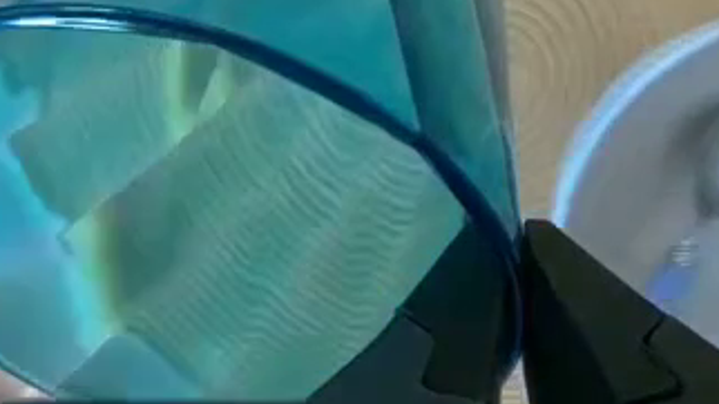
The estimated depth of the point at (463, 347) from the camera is 68 millimetres.
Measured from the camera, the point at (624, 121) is 256 millimetres away.
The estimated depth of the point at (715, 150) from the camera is 269 millimetres.
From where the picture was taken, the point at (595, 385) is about 66 millimetres away.
